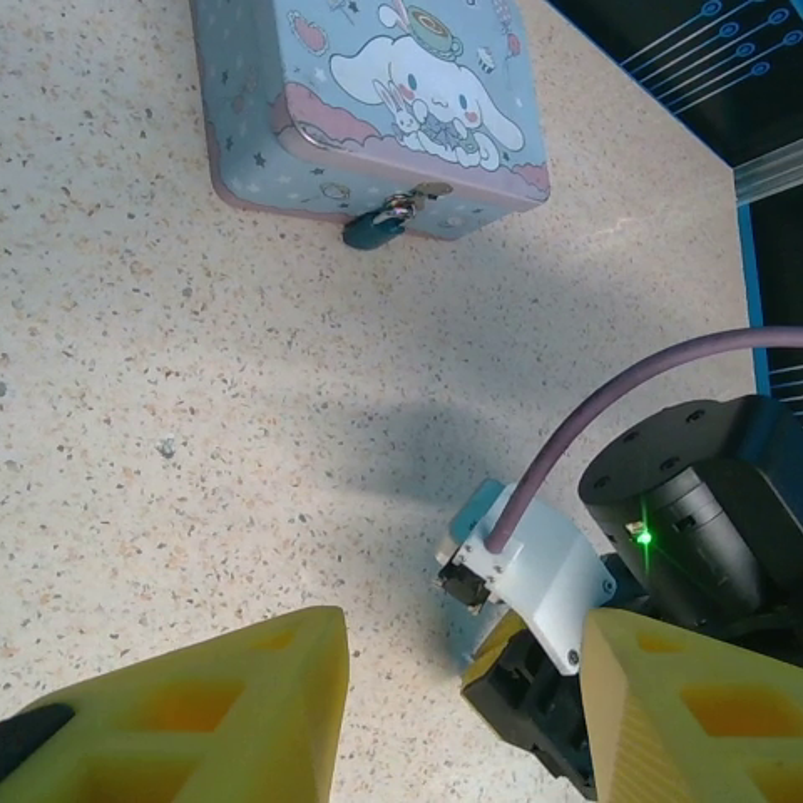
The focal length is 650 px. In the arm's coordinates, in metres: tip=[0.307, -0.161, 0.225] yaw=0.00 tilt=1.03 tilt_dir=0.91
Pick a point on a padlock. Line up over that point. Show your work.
Padlock: at (372, 226)
Where the gripper would land: (53, 598)
Error right in the picture: about 0.115 m
Error up in the picture: about 0.190 m
Picture right, in the arm's axes = (cos(yaw), sin(yaw)) = (cos(0.00), sin(0.00)) = (1.000, 0.000)
Picture up, in the arm's axes = (-sin(yaw), cos(yaw)) = (0.000, 1.000)
Move = error right * picture right + error up * picture up = 0.115 * (1.000, 0.000) + 0.190 * (0.000, 1.000) = (0.115, 0.190) m
Target = tip + move = (0.307, -0.161) + (0.115, 0.190) = (0.422, 0.029) m
Distance to move = sqrt(0.115^2 + 0.190^2) = 0.222 m
Lined up before moving (within 0.02 m)? 0.222 >= 0.02, so no
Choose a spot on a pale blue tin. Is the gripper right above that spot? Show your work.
Pale blue tin: at (372, 101)
Where the gripper would land: (53, 598)
Error right in the picture: about 0.073 m
Error up in the picture: about 0.214 m
Picture right, in the arm's axes = (cos(yaw), sin(yaw)) = (cos(0.00), sin(0.00)) = (1.000, 0.000)
Picture up, in the arm's axes = (-sin(yaw), cos(yaw)) = (0.000, 1.000)
Move = error right * picture right + error up * picture up = 0.073 * (1.000, 0.000) + 0.214 * (0.000, 1.000) = (0.073, 0.214) m
Target = tip + move = (0.307, -0.161) + (0.073, 0.214) = (0.380, 0.053) m
Distance to move = sqrt(0.073^2 + 0.214^2) = 0.226 m
Lined up (within 0.02 m)? 0.226 >= 0.02, so no
